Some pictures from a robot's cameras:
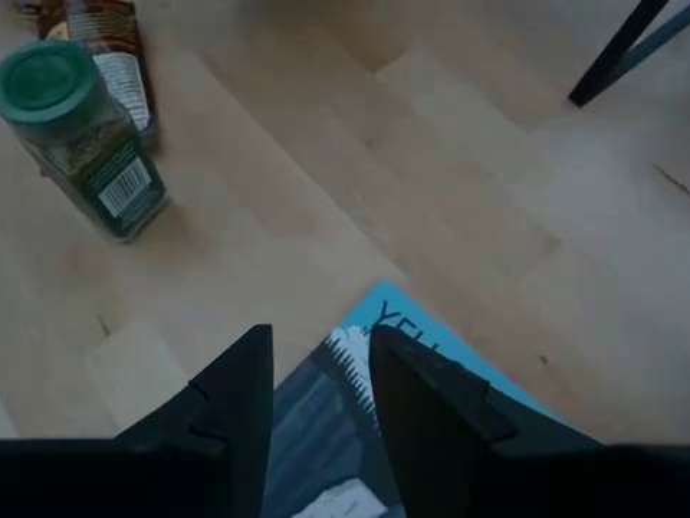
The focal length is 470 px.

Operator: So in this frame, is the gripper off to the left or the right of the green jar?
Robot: right
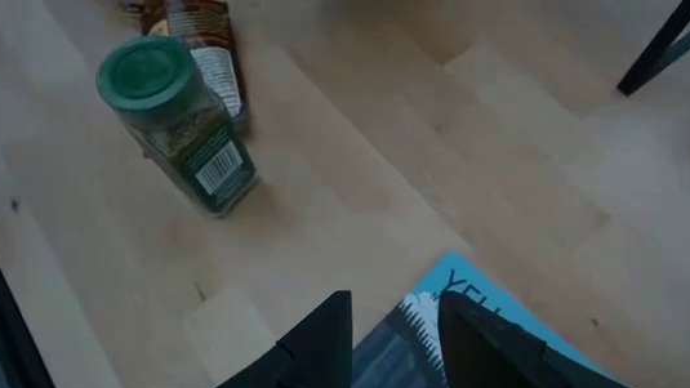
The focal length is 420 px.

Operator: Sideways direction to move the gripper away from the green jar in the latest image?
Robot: right
